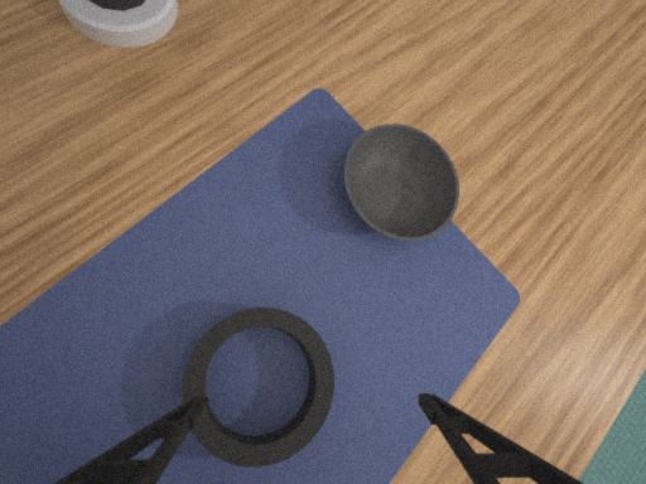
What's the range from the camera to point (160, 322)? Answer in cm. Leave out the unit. 27.3
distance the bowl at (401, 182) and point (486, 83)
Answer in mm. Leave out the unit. 162
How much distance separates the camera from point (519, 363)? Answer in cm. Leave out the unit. 33.5
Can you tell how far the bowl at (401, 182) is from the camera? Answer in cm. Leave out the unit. 34.3
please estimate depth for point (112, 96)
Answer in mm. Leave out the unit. 302
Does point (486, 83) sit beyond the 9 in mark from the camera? yes
